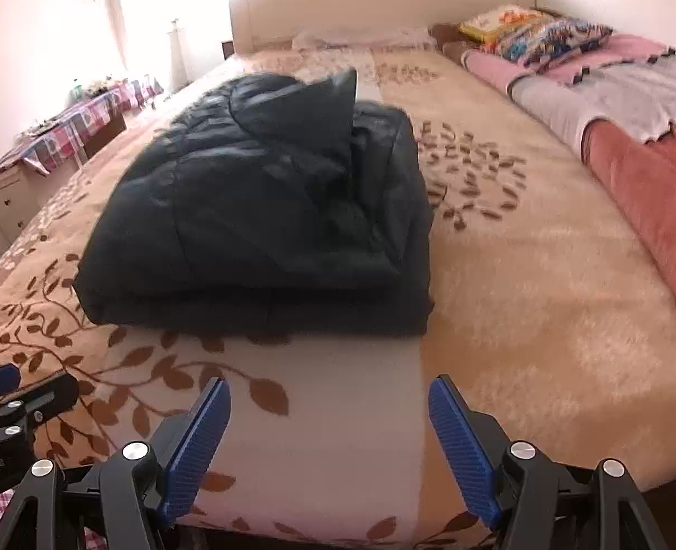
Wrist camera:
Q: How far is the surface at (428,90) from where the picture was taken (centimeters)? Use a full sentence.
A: The surface at (428,90) has a depth from the camera of 72.9 cm.
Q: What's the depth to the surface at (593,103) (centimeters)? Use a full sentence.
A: In camera coordinates, the surface at (593,103) has a depth of 47.1 cm.
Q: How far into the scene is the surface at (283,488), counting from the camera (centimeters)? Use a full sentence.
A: The camera sees the surface at (283,488) at a depth of 18.8 cm.
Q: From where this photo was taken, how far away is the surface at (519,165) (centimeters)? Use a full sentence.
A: The estimated depth of the surface at (519,165) from the camera is 44.6 cm.
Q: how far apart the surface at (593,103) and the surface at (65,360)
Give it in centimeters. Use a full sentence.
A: The direct distance between the surface at (593,103) and the surface at (65,360) works out to 89.4 cm.
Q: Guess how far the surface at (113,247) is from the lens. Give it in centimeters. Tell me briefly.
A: The depth of the surface at (113,247) is 21.1 cm.
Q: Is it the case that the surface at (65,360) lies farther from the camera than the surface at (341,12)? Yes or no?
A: no
